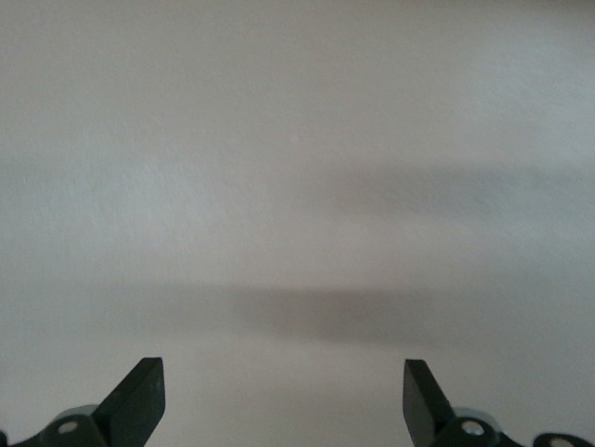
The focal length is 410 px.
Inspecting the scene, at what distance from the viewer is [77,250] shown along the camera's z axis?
10.69 inches

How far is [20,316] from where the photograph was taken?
27.5cm

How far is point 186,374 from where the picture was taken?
272 mm

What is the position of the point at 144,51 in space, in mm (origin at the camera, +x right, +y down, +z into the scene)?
(-98, -111, 264)

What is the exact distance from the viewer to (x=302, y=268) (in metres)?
0.27

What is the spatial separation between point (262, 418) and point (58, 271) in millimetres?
167

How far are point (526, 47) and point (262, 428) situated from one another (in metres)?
0.30

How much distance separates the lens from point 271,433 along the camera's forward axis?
27.2cm

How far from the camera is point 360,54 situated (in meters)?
0.26

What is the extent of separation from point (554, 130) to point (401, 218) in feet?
0.37

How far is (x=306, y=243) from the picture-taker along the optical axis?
26.5 centimetres

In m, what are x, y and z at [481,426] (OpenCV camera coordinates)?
(0.047, 0.052, 0.101)

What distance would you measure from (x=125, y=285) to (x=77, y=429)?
177 millimetres

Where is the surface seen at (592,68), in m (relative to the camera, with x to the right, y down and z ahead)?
(0.188, -0.098, 0.253)

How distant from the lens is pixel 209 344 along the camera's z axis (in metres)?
0.27

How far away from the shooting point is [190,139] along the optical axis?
26.5cm

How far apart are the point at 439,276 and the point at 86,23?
0.28 meters

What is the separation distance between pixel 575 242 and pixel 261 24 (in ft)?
0.81
